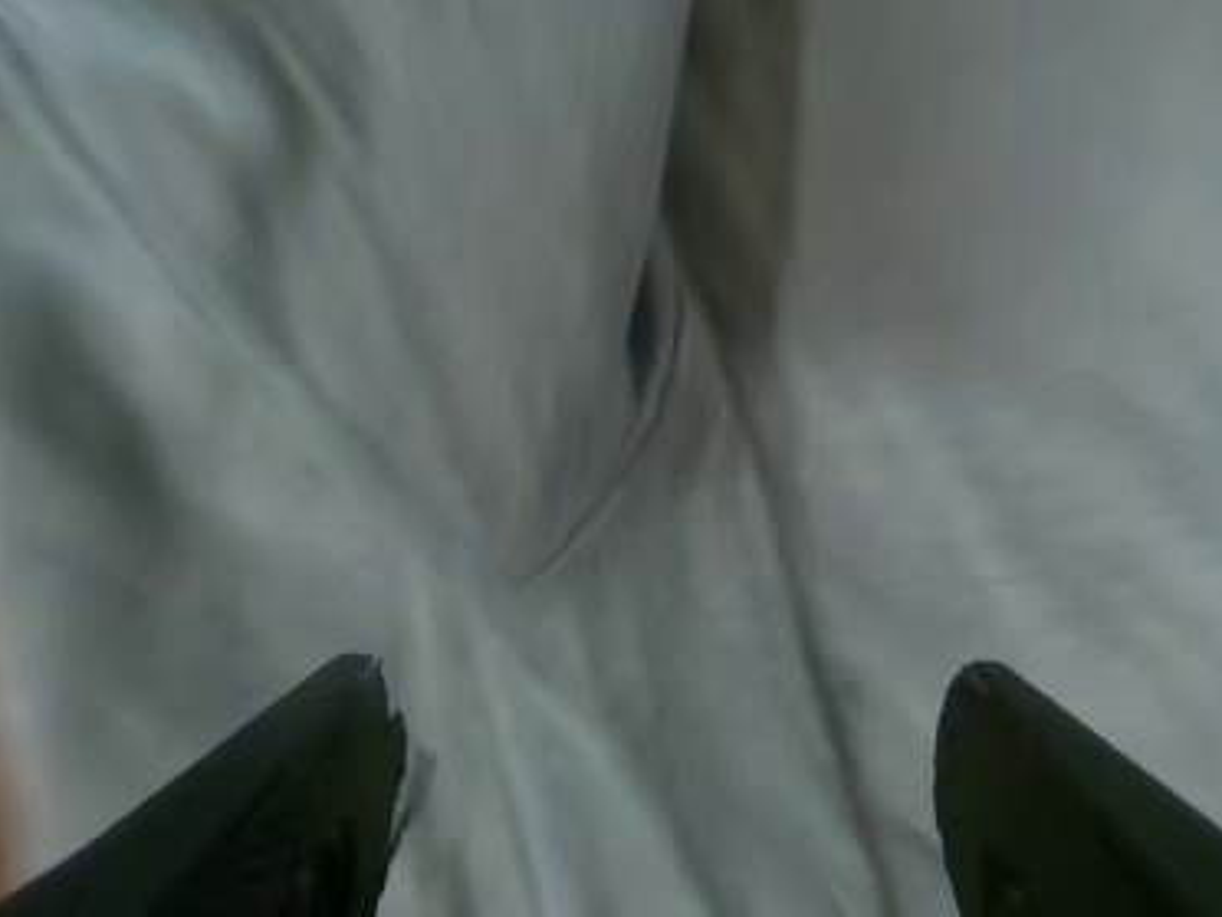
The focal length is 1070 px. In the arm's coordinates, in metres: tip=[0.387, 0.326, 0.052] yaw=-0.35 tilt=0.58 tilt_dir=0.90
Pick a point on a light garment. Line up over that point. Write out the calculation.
Light garment: pixel (1108, 83)
Going straight down, the gripper lands at: (582, 616)
Gap right in the image ≈ 0.084 m
Gap up in the image ≈ 0.083 m
Image right, in the arm's axes = (cos(yaw), sin(yaw)) = (cos(-0.35), sin(-0.35)) = (0.939, -0.343)
Image up, in the arm's axes = (-sin(yaw), cos(yaw)) = (0.343, 0.939)
Move = gap right × image right + gap up × image up = 0.084 × (0.939, -0.343) + 0.083 × (0.343, 0.939) = (0.107, 0.049) m
Target = tip + move = (0.387, 0.326) + (0.107, 0.049) = (0.494, 0.375) m
Distance to move = √(0.107² + 0.049²) = 0.118 m
Lined up before moving (within 0.02 m)? 0.118 ≥ 0.02, so no
